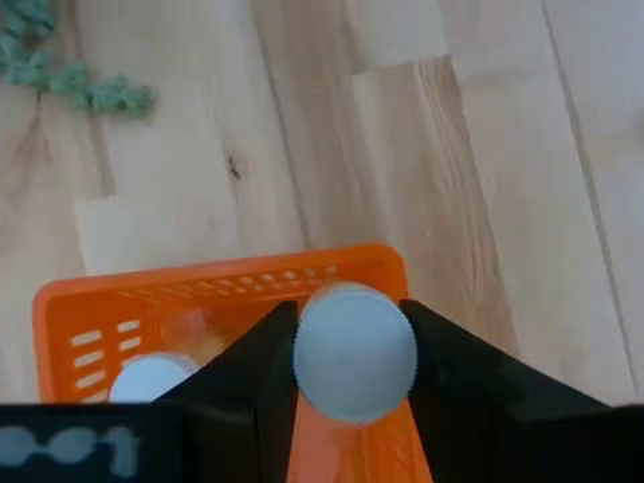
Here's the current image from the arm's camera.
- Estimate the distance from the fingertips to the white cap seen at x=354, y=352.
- 23mm
